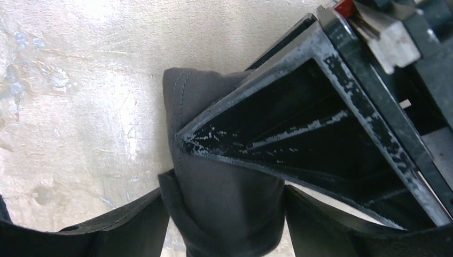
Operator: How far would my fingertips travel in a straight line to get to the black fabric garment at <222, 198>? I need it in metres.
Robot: 0.032
